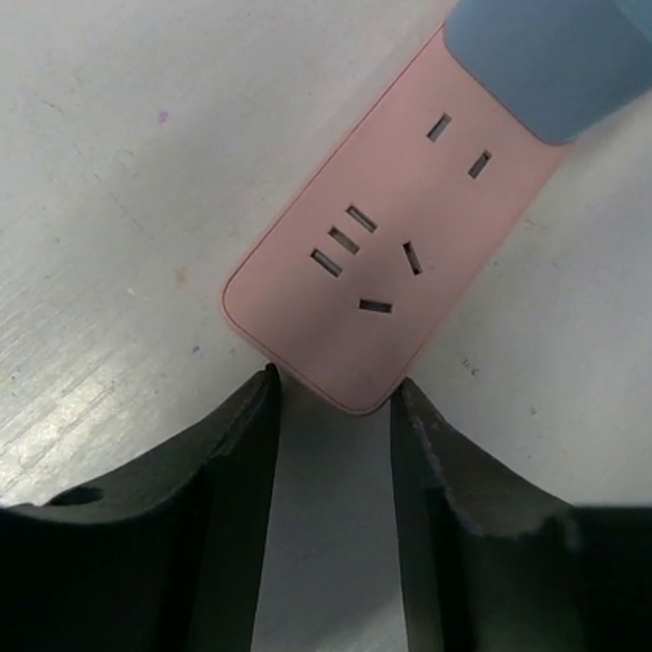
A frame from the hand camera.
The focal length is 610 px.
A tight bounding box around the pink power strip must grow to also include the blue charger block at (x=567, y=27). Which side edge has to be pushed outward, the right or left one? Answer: right
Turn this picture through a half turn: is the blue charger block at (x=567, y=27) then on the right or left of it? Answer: left
